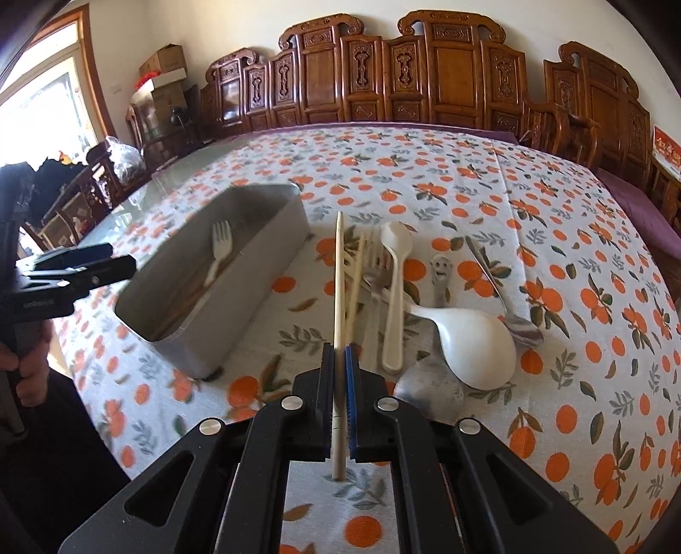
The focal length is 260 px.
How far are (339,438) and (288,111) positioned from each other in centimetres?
163.9

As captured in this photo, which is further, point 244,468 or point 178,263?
point 178,263

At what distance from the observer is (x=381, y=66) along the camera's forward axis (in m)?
0.936

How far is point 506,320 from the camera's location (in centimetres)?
17.5

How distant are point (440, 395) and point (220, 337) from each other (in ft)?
0.512

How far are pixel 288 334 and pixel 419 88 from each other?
129.3 centimetres

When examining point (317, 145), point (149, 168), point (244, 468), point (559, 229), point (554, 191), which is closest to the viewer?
point (244, 468)

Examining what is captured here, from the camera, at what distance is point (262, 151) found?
0.587m

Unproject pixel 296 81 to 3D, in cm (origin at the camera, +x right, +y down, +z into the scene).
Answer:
(-24.3, -117.5, 114.3)

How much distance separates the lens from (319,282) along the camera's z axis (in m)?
0.233

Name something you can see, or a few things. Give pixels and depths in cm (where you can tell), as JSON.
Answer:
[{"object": "rice paddle", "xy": [473, 345], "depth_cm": 14.1}, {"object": "pale chopstick", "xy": [339, 273]}, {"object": "spoon", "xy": [517, 324], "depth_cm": 17.0}]

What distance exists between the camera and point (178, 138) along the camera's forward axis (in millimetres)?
1402

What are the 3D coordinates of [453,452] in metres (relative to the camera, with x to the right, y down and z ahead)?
(0.034, 0.048, 0.061)

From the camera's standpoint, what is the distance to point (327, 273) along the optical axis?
239mm

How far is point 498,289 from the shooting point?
0.198 metres

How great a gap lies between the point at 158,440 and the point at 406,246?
0.860ft

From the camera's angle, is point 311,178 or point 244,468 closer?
point 244,468

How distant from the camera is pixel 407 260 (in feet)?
0.778
